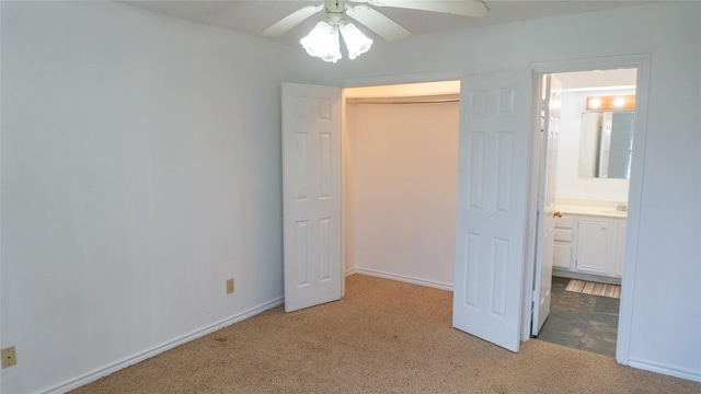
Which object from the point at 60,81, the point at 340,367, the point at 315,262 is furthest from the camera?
the point at 315,262

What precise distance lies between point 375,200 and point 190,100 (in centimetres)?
232

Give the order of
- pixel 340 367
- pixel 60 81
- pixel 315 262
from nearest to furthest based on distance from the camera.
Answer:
pixel 60 81, pixel 340 367, pixel 315 262

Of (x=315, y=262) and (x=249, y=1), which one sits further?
(x=315, y=262)

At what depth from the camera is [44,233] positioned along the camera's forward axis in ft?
8.08

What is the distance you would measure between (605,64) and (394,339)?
2.38 m

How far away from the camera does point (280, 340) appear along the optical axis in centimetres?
331

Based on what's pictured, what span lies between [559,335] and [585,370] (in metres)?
0.65

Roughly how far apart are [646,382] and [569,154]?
312 centimetres

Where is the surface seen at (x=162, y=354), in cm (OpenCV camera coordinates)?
(-131, 109, 309)

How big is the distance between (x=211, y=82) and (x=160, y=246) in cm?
126

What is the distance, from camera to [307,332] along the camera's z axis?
11.4ft

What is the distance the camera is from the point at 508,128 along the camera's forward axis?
3.09 m

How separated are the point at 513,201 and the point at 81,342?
2.92m

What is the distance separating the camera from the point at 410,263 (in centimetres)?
472

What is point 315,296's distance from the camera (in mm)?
4031

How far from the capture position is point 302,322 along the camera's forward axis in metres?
3.66

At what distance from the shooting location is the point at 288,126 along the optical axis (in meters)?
3.74

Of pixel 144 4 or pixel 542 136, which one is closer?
pixel 144 4

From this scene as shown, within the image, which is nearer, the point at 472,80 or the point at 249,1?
the point at 249,1

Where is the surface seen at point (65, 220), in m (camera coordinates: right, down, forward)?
(-1.64, 0.14, 2.55)

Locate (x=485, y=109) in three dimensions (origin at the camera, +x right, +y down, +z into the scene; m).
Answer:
(0.98, -0.63, 3.21)

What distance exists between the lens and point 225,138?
3455mm
